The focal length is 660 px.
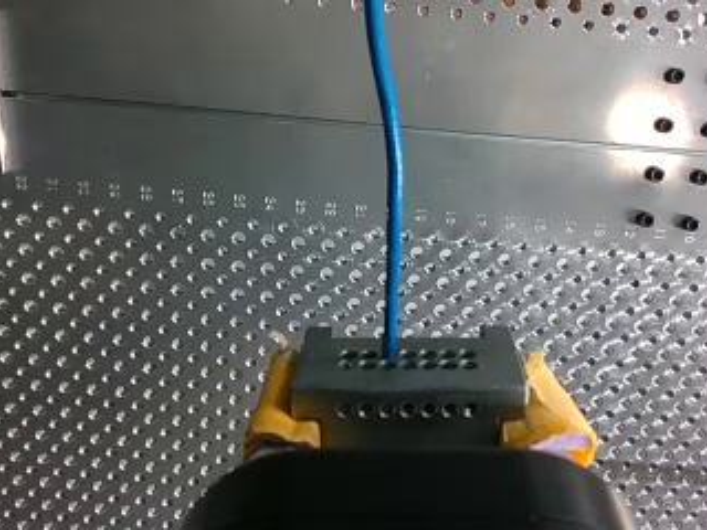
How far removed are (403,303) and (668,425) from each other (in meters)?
0.216

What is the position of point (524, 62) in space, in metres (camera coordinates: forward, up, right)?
(0.408, 0.124, 0.105)

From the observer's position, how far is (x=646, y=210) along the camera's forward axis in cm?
42.8

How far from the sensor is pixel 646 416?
1.541 feet

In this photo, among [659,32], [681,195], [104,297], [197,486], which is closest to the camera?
[659,32]

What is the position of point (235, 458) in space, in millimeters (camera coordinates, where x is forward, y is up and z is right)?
(497, -144, -87)

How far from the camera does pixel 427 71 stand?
413 millimetres

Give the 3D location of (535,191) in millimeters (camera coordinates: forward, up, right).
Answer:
(429, 48, 119)

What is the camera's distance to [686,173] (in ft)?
1.378

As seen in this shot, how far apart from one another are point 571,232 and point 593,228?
15 mm

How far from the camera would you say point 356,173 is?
17.07 inches

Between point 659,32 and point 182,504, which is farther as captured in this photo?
point 182,504

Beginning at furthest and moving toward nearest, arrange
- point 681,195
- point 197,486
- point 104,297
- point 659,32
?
point 197,486, point 104,297, point 681,195, point 659,32

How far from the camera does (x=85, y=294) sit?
467 mm

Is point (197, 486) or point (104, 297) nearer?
point (104, 297)

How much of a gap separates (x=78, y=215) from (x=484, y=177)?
26.7 centimetres

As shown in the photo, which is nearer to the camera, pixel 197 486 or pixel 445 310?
pixel 445 310

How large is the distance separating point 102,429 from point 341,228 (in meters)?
0.232

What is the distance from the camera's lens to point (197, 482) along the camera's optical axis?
0.507 metres

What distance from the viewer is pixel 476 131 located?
1.383ft

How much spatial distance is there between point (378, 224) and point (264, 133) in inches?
3.67

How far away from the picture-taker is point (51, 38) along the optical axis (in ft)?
1.384

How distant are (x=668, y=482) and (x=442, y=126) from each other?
31.5cm
